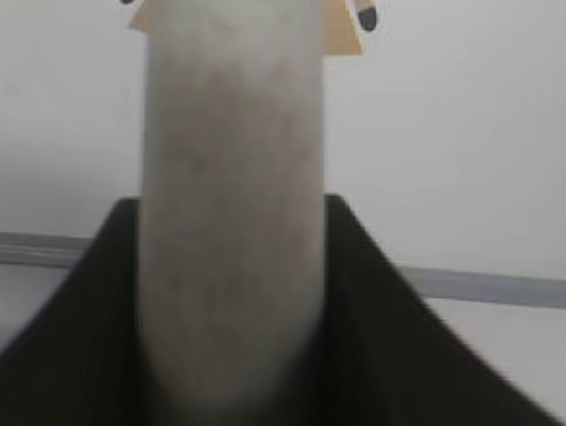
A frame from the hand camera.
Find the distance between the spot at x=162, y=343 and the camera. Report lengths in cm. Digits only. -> 8.5
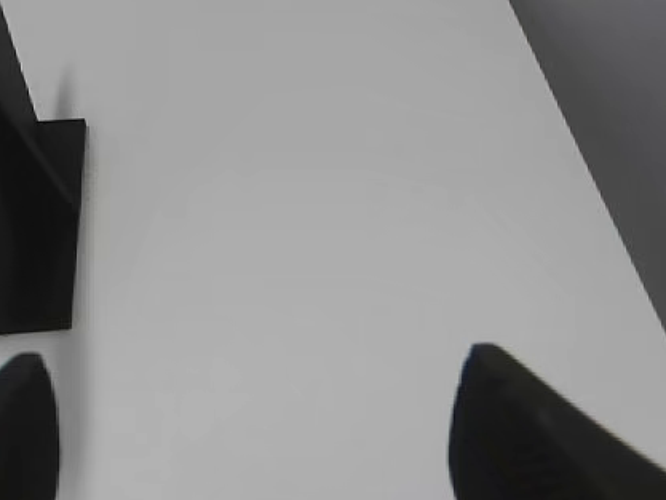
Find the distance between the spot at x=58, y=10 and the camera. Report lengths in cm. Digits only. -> 55.9
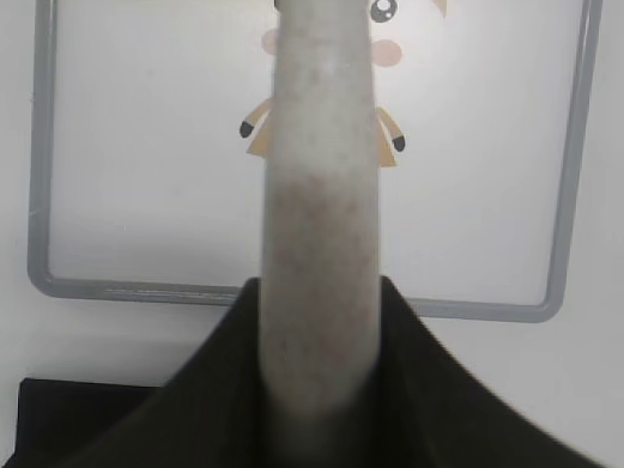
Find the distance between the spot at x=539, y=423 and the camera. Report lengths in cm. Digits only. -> 26.5
